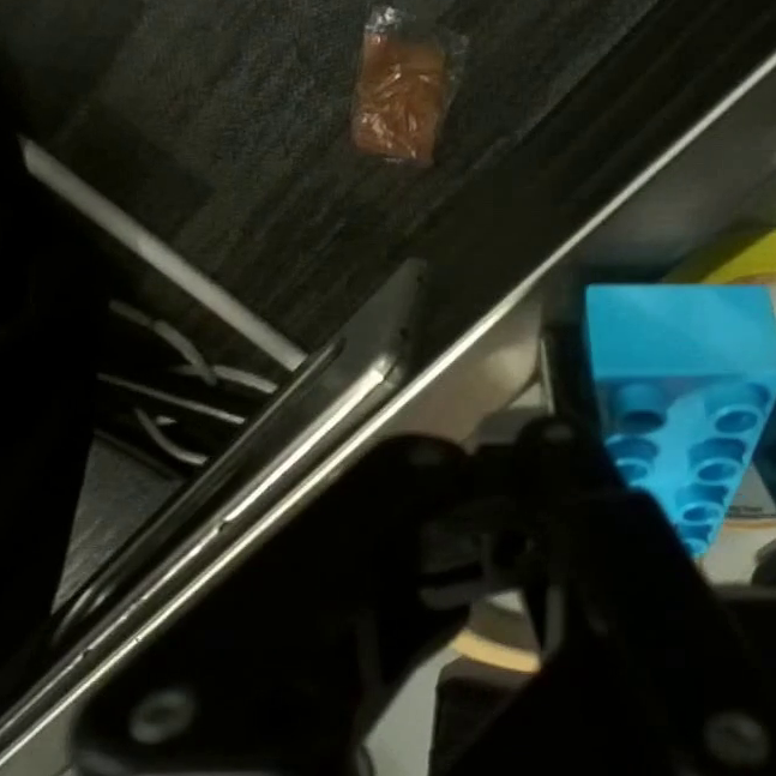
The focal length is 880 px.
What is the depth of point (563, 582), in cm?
9.4
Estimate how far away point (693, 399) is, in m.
0.155
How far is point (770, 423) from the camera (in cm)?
16.4
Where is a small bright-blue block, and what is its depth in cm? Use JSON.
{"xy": [685, 349], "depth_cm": 15.3}
